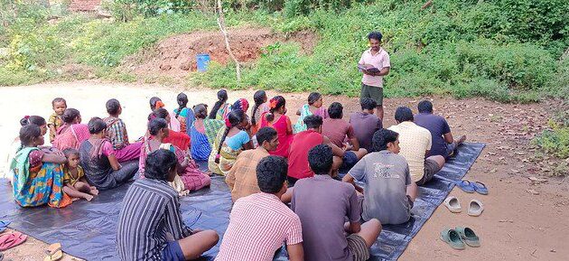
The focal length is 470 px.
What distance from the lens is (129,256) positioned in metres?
3.54

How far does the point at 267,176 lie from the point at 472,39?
11.1m

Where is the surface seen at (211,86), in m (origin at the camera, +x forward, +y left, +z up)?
(14.09, 2.19, 1.34)

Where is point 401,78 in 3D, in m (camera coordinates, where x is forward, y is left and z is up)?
(11.62, -2.91, 1.30)

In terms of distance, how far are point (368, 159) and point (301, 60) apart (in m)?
10.5

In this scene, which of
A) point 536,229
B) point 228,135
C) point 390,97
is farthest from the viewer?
point 390,97

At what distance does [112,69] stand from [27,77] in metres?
2.86

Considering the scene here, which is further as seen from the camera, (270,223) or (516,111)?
(516,111)

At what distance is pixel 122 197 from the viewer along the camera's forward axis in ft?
19.4

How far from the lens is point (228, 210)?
536 cm

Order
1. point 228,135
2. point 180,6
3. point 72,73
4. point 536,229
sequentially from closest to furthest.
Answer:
point 536,229
point 228,135
point 72,73
point 180,6

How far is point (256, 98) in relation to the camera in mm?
7113

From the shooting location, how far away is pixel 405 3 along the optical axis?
15375 millimetres

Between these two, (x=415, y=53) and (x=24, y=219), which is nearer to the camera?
(x=24, y=219)

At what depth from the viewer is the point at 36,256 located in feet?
15.0

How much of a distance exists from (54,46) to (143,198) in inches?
725

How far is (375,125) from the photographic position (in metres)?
6.42

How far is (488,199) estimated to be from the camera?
213 inches

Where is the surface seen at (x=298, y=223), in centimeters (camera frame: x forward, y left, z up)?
(315, -9, -63)

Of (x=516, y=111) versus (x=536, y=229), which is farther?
(x=516, y=111)

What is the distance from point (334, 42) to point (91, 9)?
55.0 feet

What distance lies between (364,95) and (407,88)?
3.17 metres

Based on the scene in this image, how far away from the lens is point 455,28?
13.0m
